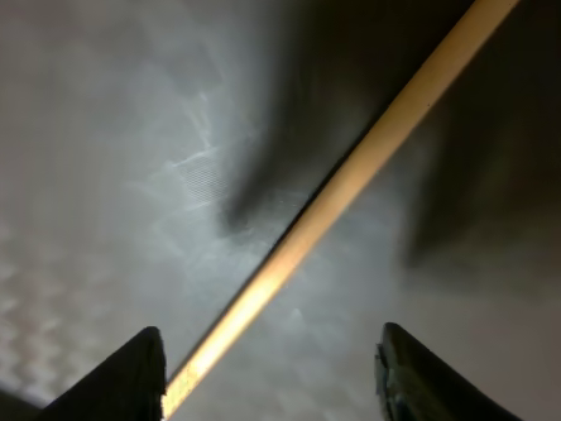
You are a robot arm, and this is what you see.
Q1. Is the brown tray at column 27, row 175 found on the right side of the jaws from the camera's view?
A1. nope

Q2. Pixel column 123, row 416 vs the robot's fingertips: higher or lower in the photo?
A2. lower

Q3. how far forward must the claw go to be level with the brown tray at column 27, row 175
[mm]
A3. 42 mm

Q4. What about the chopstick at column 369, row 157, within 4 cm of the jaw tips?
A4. nope

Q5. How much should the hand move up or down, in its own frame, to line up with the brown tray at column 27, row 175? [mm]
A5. 30 mm up

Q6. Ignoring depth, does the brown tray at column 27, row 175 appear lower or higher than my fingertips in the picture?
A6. higher

